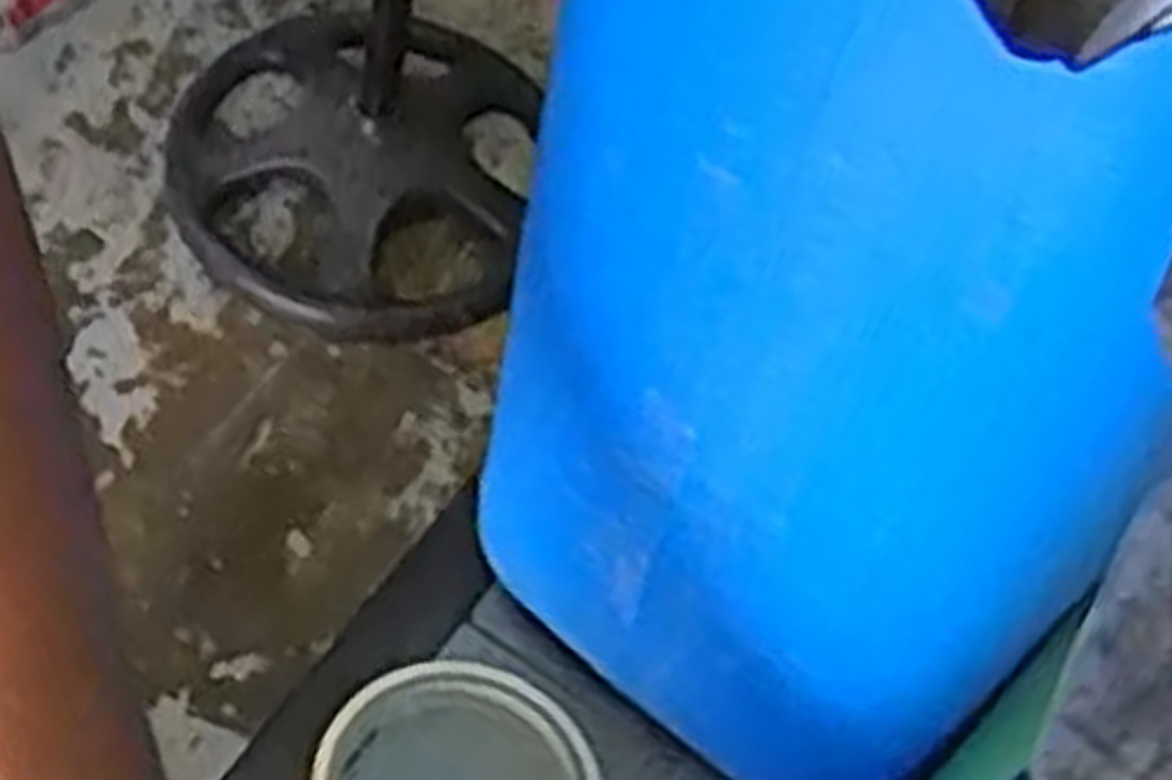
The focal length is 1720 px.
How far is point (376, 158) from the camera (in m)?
1.688
